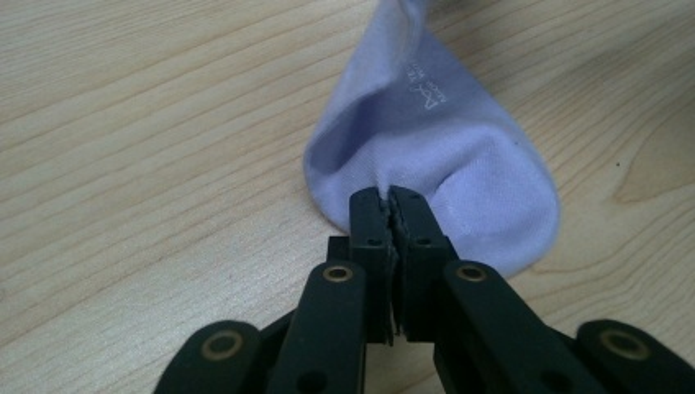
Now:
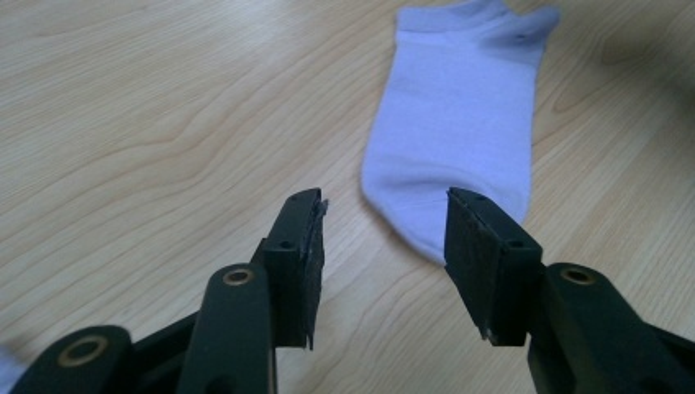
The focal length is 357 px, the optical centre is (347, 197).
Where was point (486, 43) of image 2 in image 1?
out of view
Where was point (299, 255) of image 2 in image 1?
on the gripper
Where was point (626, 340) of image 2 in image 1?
on the gripper
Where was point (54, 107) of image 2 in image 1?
out of view
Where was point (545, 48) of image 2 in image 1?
out of view
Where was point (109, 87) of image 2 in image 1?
out of view
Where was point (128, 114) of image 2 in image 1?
out of view
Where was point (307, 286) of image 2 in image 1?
on the gripper
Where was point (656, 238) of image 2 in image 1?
out of view
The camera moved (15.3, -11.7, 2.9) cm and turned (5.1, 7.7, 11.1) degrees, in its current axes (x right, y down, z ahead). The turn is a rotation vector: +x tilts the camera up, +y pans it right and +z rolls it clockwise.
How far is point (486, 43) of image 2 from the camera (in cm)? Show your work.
Match in image 1: out of view, so can't triangulate
Depth by eye: about 21.5 cm
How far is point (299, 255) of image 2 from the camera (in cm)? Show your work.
Match in image 1: it moves with the camera, so can't triangulate
Depth by eye: about 7.3 cm
